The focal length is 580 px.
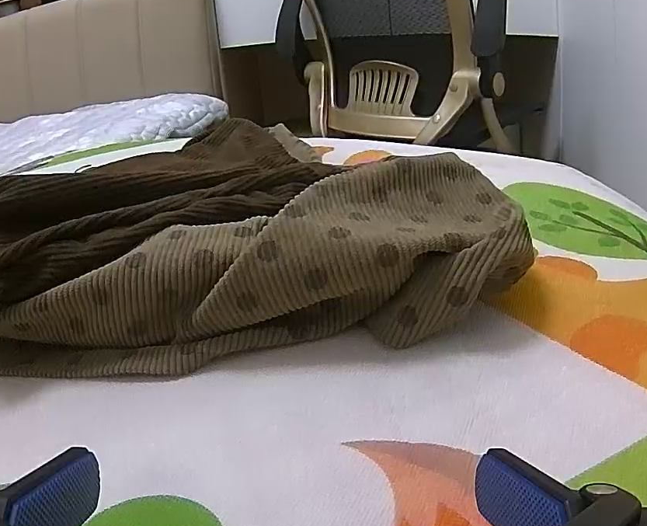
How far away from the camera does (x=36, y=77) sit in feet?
4.684

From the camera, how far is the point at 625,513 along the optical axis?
7.7 cm

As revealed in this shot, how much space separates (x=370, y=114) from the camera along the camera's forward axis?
1256 mm

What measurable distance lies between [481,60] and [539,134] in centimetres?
60.4

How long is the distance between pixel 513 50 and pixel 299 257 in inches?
57.76

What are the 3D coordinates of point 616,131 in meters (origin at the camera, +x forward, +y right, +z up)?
(1.099, 0.614, 0.287)

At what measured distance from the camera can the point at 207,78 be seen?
142.8 centimetres

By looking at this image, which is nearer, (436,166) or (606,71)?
(436,166)

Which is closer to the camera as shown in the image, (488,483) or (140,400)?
(488,483)

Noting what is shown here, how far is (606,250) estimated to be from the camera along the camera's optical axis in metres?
0.341

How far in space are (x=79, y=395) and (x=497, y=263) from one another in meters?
0.202

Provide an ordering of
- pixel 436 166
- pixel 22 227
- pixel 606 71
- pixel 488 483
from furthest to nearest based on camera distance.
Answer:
pixel 606 71
pixel 436 166
pixel 22 227
pixel 488 483

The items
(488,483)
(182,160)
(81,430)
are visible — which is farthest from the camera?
(182,160)

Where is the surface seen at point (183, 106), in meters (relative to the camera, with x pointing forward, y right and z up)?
(1.197, -0.294, 0.339)

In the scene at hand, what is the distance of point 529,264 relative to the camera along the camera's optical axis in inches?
10.57

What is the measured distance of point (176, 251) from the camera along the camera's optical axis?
0.858ft

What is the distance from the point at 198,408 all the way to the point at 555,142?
1.513 metres

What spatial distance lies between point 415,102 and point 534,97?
519 mm

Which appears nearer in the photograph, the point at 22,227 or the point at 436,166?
the point at 22,227

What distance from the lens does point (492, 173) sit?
49.3 centimetres

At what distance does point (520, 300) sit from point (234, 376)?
0.149 metres

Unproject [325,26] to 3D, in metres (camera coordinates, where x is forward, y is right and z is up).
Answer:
(1.345, 0.009, 0.578)

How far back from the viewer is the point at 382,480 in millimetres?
192
